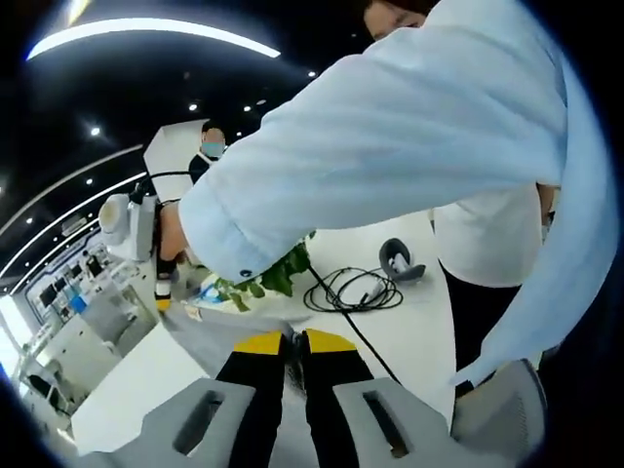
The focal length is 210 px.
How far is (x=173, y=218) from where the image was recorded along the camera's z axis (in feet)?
0.65

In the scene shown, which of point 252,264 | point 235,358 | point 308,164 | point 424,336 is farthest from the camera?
point 424,336

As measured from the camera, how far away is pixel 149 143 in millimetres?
2738

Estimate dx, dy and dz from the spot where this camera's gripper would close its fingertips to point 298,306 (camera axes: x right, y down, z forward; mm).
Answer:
(-16, 178, 536)

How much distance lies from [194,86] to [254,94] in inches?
48.74

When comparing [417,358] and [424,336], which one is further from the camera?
[424,336]

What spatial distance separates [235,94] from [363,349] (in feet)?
13.02

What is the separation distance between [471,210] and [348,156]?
15.25 inches

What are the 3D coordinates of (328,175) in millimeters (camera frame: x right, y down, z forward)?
(14, -36, 116)

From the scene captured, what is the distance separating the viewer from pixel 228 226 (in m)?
0.16

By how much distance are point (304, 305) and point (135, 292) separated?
2.51 metres

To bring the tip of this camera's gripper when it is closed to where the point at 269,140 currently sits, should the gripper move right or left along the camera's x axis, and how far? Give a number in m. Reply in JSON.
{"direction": "left", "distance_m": 0.020}

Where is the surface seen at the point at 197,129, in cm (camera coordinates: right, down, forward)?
(-184.2, -186.6, 286.9)

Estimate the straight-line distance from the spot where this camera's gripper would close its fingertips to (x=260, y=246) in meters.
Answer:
0.07

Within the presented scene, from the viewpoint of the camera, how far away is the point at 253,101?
3.32m

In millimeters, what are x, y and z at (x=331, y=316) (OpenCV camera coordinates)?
(77, 230, 573)

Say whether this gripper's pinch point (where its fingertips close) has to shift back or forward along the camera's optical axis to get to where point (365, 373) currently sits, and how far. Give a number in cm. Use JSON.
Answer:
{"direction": "back", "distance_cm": 5.8}

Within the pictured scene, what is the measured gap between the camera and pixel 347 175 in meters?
0.11

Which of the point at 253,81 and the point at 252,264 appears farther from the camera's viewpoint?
the point at 253,81

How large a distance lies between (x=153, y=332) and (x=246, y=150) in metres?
1.07

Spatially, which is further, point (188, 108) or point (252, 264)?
point (188, 108)

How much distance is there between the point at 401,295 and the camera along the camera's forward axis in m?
0.54

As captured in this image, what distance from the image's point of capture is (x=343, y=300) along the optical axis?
2.015ft

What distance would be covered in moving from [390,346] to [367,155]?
45.8 cm

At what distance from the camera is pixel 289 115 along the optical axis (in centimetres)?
11.4

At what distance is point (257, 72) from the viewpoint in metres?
2.58

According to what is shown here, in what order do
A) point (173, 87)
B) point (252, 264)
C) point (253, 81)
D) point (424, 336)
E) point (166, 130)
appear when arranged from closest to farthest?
point (252, 264) < point (424, 336) < point (173, 87) < point (166, 130) < point (253, 81)
